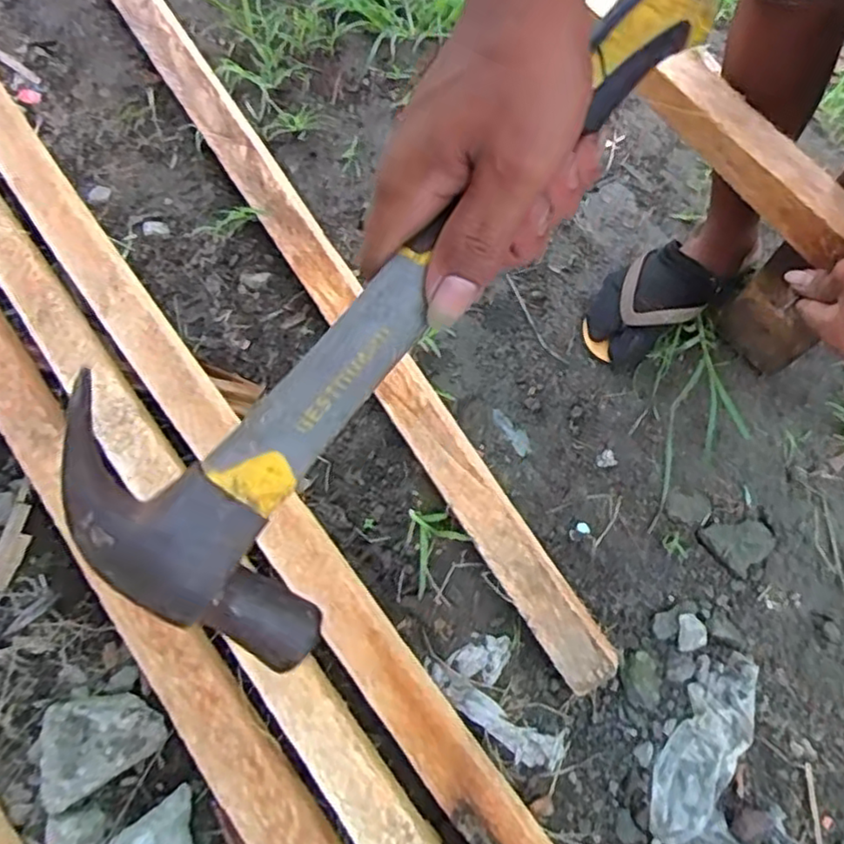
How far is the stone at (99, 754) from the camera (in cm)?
61.1
